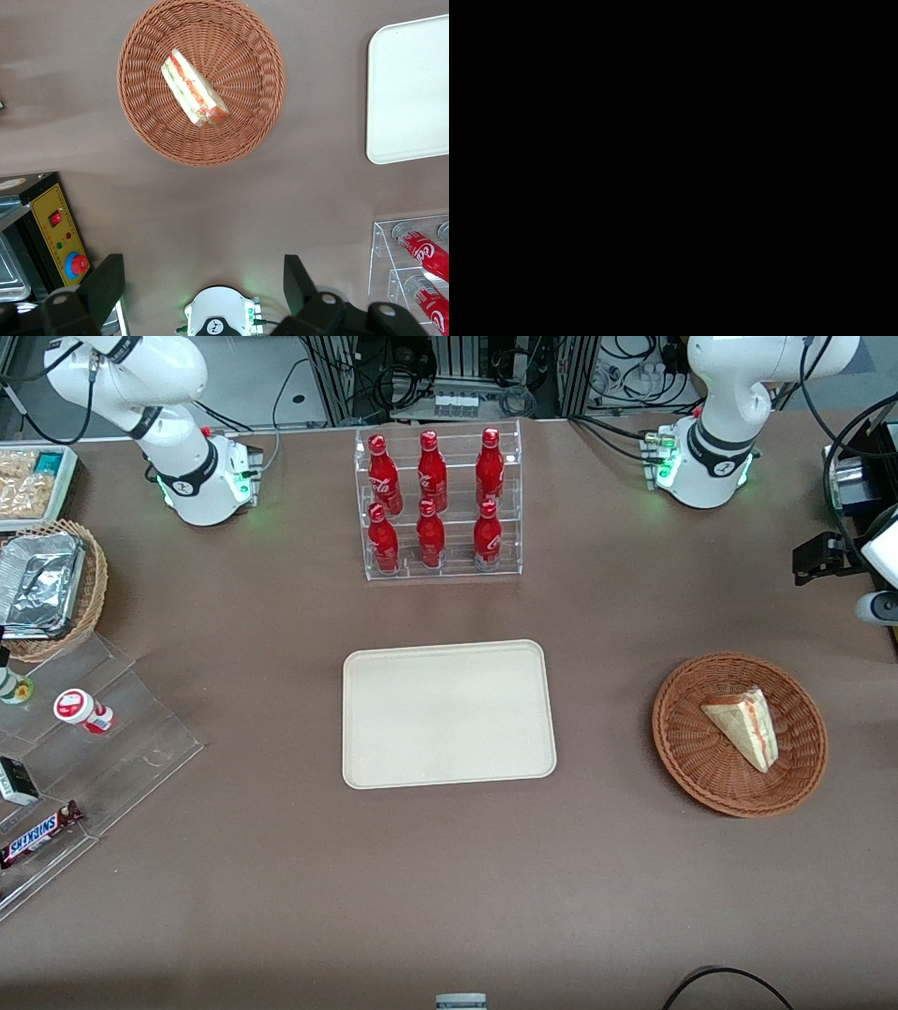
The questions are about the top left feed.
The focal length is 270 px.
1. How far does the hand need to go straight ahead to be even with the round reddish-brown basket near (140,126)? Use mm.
363
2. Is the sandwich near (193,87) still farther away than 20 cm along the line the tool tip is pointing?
yes
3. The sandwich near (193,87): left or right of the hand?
left
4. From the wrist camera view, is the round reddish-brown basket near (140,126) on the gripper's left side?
yes
